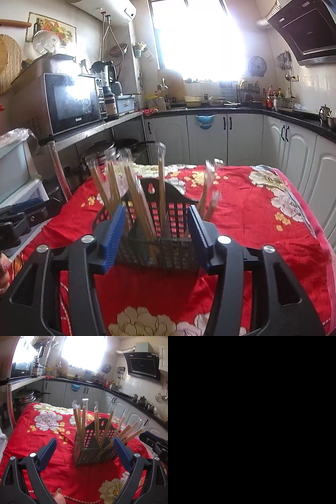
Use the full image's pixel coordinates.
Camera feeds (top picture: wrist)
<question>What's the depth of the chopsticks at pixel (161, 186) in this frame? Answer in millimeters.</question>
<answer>245 mm</answer>
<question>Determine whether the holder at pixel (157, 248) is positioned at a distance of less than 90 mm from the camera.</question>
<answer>no</answer>
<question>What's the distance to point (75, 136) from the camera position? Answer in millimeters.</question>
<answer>571 mm</answer>
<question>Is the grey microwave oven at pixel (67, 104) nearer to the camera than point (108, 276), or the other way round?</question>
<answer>point (108, 276)</answer>
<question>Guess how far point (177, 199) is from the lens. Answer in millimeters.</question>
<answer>256 mm</answer>
